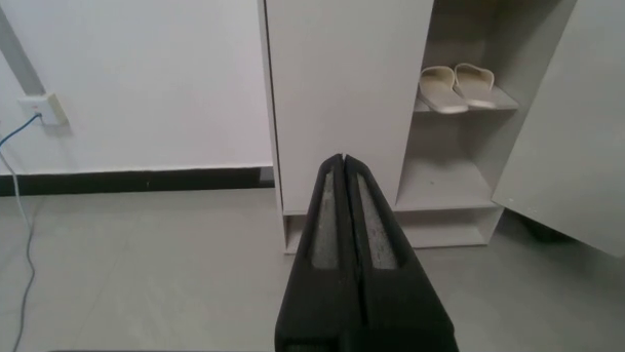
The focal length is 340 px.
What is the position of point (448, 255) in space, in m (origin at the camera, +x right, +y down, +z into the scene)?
(0.362, 0.210, 0.884)

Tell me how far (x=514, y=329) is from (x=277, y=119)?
694mm

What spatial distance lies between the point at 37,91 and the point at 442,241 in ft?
3.636

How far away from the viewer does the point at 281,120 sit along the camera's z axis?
0.619 m

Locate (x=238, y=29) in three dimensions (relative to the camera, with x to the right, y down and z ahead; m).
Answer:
(-0.173, -0.344, 0.795)

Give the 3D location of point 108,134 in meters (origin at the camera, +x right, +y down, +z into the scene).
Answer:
(-0.567, -0.114, 0.939)

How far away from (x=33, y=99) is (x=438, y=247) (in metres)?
1.109

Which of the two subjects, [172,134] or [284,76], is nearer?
[284,76]

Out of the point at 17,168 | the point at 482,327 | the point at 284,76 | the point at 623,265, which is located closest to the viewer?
the point at 284,76

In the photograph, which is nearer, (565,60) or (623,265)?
(565,60)

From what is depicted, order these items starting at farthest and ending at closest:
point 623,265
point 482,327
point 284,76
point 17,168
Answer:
point 17,168 > point 623,265 > point 482,327 > point 284,76

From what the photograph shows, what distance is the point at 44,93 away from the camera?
857 mm

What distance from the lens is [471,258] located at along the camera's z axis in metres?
0.878

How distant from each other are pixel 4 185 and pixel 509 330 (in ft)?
4.688

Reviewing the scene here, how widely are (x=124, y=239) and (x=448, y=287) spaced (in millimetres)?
857

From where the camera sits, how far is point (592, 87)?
0.589 metres

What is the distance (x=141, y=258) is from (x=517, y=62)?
3.312 feet

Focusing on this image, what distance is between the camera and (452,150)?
3.160 ft

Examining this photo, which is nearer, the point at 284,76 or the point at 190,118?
the point at 284,76

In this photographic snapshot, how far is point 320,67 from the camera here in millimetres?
568

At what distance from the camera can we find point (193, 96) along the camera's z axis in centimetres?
88.8

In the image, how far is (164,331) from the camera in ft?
2.405

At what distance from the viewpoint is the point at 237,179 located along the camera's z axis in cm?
103.4
